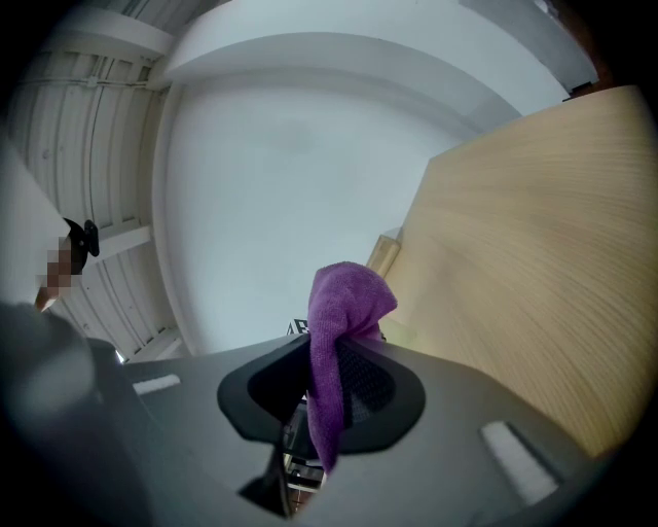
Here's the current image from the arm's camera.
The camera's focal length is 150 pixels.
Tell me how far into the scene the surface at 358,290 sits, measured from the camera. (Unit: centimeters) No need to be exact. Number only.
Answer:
11
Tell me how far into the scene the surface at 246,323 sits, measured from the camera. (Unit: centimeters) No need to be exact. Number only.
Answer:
118
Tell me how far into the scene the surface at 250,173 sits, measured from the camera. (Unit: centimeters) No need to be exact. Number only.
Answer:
71
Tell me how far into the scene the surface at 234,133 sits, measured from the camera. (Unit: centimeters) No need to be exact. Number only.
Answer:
63
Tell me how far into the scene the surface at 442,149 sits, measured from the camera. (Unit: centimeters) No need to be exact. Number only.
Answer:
51
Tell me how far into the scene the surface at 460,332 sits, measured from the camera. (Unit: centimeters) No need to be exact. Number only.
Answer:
20
